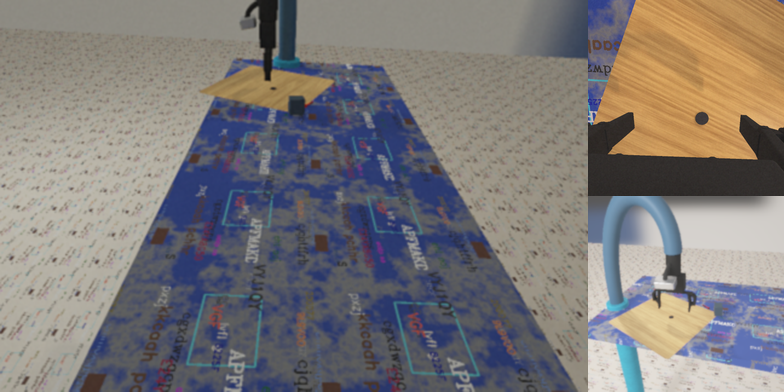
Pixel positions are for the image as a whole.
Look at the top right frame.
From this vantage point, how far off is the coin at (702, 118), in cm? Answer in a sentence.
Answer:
It's roughly 17.0cm from the lens.
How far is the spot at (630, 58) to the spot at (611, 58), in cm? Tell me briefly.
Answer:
Roughly 2.4cm.
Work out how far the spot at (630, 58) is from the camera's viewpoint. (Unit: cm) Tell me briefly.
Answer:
About 16.1cm.
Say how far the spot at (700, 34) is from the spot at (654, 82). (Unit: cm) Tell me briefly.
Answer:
Roughly 8.2cm in a straight line.
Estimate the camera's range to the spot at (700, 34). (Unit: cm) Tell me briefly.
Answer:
Estimated at 14.9cm.
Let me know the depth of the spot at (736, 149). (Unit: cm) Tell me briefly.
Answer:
Looks like 17.9cm.
